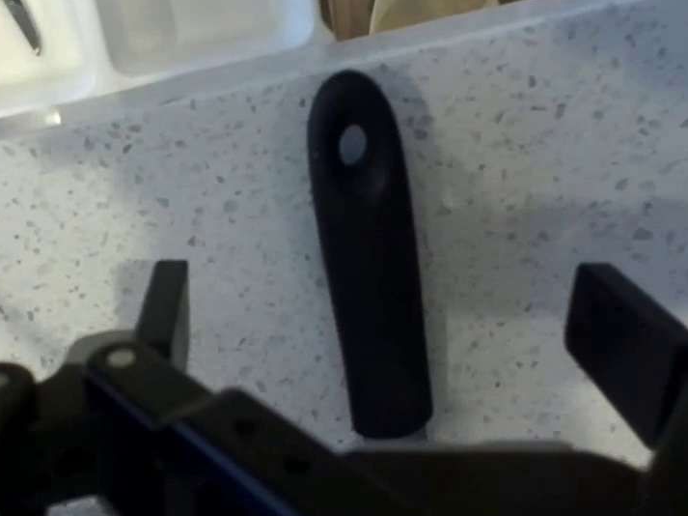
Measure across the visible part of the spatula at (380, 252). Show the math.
Actual span: about 2.7 cm
Edge pixels: (323, 262), (417, 247)
Span in the image = sqrt((417 - 323)^2 + (262 - 247)^2) = 95 px
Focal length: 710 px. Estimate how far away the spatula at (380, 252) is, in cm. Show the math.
Depth = focal length * actual span / span in the image = 710 * 2.7 / 95 = 20.2 cm
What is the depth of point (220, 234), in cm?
21.5
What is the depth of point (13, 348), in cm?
22.2
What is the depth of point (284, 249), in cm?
21.9
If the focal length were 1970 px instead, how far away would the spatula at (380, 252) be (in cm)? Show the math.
Depth = focal length * actual span / span in the image = 1970 * 2.7 / 95 = 56.0 cm
